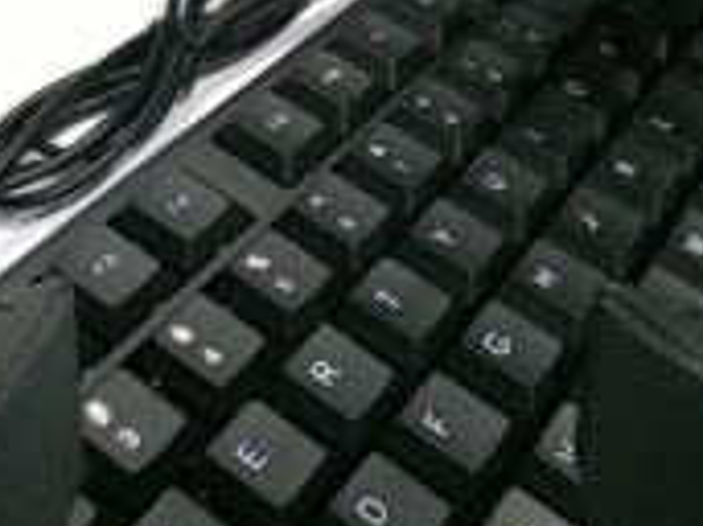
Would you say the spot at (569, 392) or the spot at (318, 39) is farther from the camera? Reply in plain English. In terms of distance to the camera, between the spot at (569, 392) and the spot at (318, 39) the larger belongs to the spot at (318, 39).
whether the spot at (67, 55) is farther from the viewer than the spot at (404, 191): Yes
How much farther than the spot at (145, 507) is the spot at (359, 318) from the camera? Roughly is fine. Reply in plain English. Relative to the camera, the spot at (359, 318) is deeper than the spot at (145, 507) by 26 mm.
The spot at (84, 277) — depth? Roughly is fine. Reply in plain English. Looking through the camera, the spot at (84, 277) is about 143 mm away.
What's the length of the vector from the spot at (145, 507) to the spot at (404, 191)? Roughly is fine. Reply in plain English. Measured in 3D, the distance from the spot at (145, 507) to the spot at (404, 191) is 77 mm.
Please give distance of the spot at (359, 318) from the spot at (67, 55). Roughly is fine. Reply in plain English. A string stretched from the spot at (359, 318) to the spot at (67, 55) would measure 109 mm.
